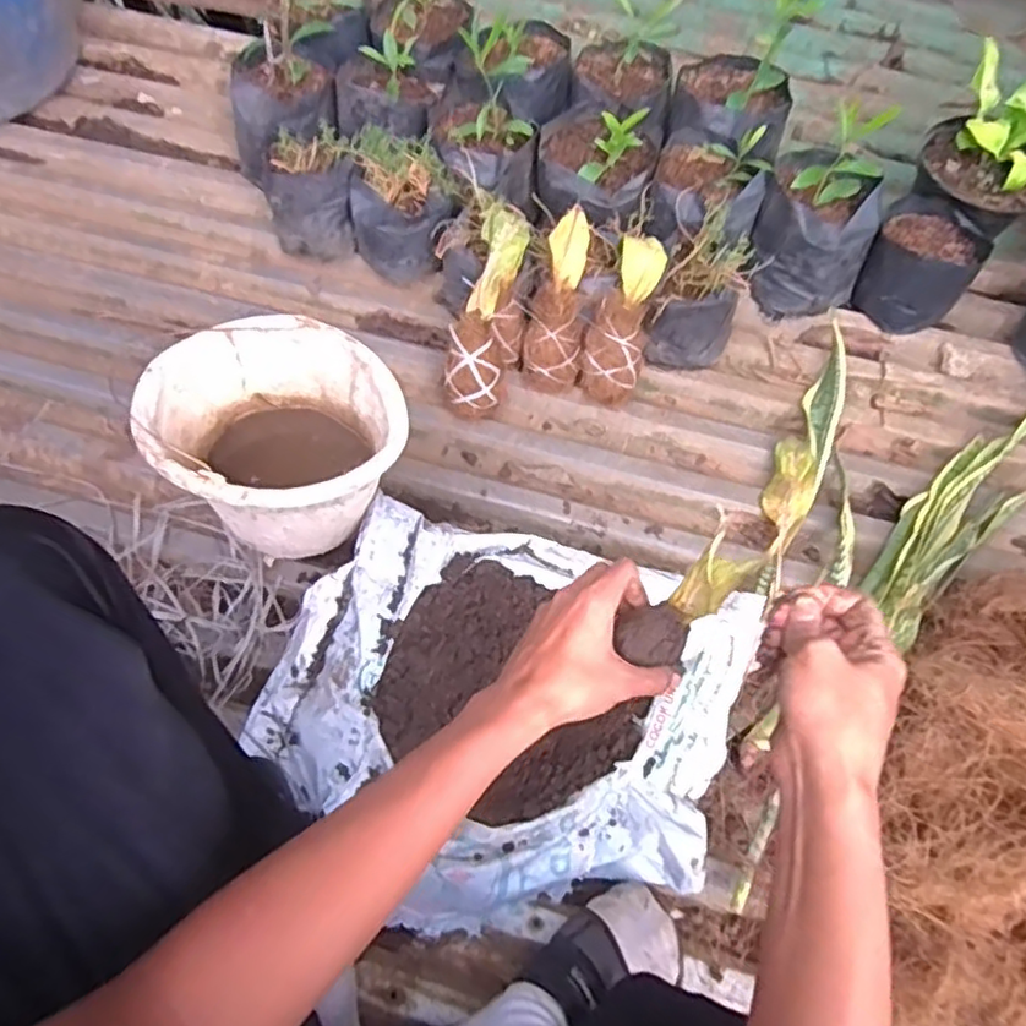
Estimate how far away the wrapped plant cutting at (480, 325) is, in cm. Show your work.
Opposite edges: (504, 207), (473, 418)
Actual size ≈ 25.5 cm
Size in pixels = √((504 − 473)² + (418 − 207)²) = 213 px
Focal length ≈ 760 px
Depth = focal length × actual size / size in pixels = 760 × 25.5 / 213 = 91.0 cm
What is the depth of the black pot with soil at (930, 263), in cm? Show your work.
Opposite edges: (956, 209), (871, 322)
Actual size ≈ 18.5 cm
Size in pixels = √((956 − 871)² + (322 − 209)²) = 141 px
Depth = focal length × actual size / size in pixels = 760 × 18.5 / 141 = 99.7 cm
